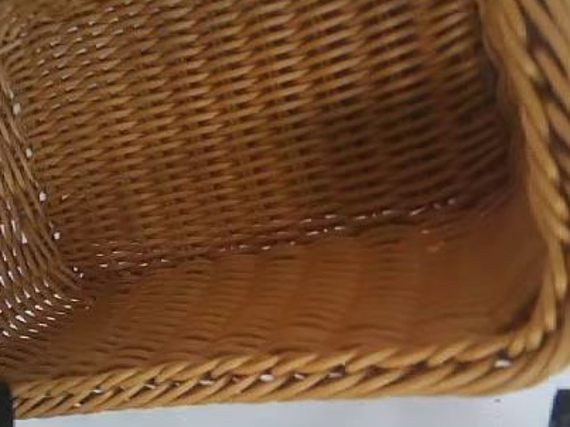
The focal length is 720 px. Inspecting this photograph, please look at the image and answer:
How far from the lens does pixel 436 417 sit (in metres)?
0.28

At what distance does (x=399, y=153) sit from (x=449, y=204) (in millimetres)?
25

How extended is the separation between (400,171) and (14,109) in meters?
0.18

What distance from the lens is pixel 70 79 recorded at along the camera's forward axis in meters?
0.33

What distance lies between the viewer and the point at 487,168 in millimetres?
244

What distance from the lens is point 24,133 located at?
0.33 meters

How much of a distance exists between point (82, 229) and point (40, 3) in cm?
10.0

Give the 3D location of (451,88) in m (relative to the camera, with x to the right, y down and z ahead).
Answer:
(0.056, -0.042, 0.246)

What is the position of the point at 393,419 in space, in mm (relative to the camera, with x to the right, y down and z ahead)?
(44, 83, 288)

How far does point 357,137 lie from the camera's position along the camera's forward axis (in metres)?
0.27

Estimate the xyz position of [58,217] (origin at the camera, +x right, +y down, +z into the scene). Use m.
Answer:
(-0.106, 0.002, 0.339)

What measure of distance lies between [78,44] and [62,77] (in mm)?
17

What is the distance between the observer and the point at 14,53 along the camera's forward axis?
32.5 cm

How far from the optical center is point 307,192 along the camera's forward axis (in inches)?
11.10

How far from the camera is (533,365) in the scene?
6.08 inches

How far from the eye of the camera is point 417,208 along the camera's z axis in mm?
259
